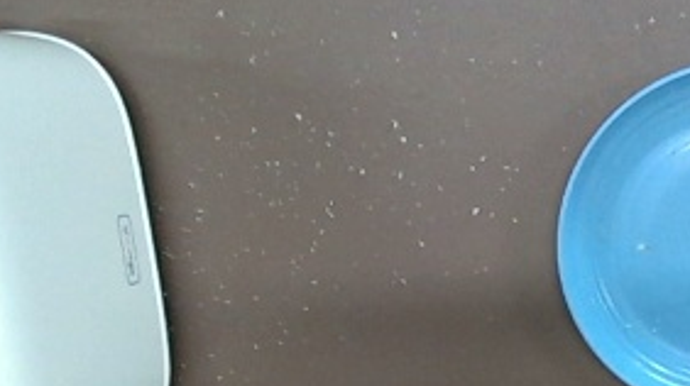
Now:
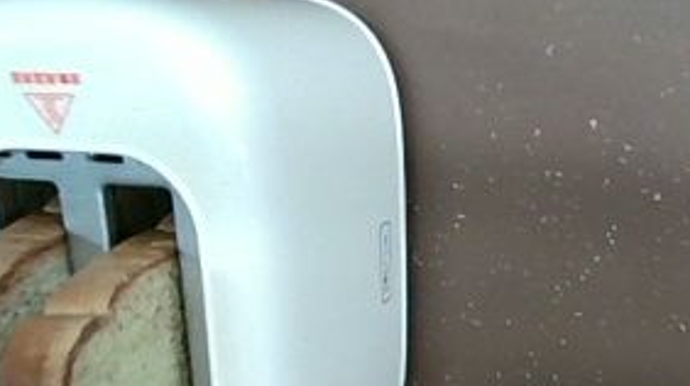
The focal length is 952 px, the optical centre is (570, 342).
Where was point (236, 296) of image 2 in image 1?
out of view
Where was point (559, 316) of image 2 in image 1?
[298, 286]
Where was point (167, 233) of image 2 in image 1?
out of view
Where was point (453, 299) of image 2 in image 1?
[206, 284]
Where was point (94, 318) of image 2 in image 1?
out of view
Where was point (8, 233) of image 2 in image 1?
out of view
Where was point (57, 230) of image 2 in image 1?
out of view
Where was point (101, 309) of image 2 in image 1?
out of view
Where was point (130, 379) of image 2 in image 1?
out of view
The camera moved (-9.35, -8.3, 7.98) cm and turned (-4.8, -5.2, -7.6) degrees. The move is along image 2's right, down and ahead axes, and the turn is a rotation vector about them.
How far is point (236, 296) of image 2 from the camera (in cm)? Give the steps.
In image 1: out of view, so can't triangulate
Estimated depth ~ 32.0 cm
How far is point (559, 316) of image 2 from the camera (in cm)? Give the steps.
In image 1: (298, 286)
Lens distortion: small
Corrected for the turn = (298, 286) rotated by (4.8, 5.2, 7.6) degrees = (402, 178)
Shift in x = 402 - 559 = -157 px
Pixels from centre = 402 - 570 = -168 px
Depth = (focal length * move right - pixels from centre * move ahead) / shift = (952 * (-9.35) - (-168) * 7.98) / (-157) = (-8901.2 - (-1340.64)) / (-157) = -7560.56 / (-157) = 48.2 cm
